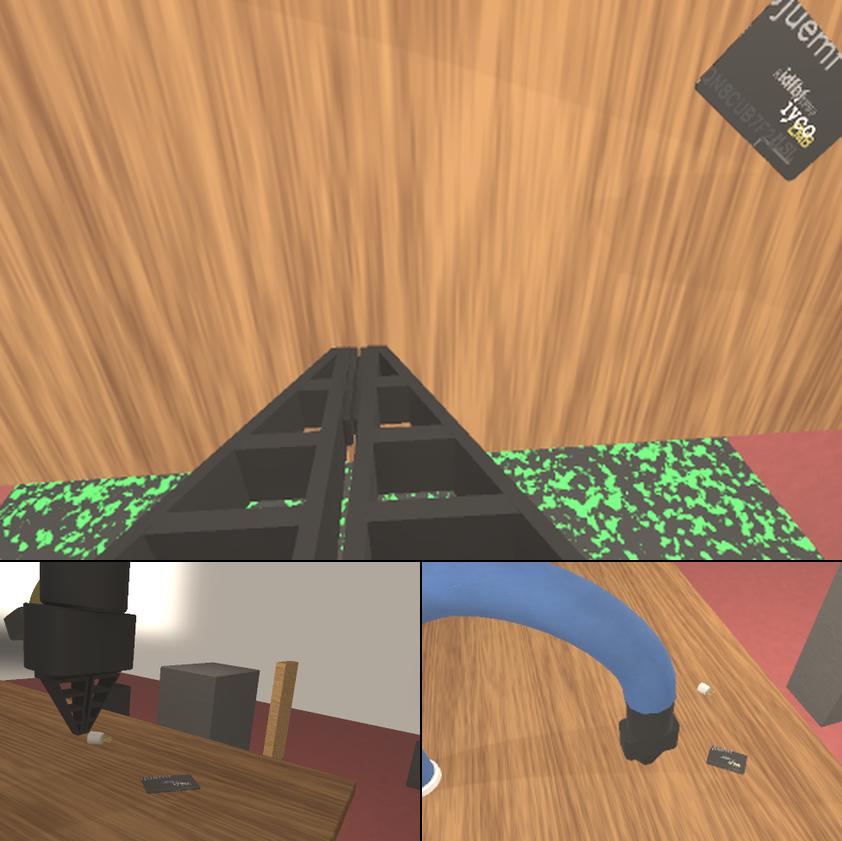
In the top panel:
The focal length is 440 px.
Work out where to send the fingers, relative to themselves, to reach the card. [centimeters] Positive means left and down and forward. (-20.4, -4.0, +14.2)
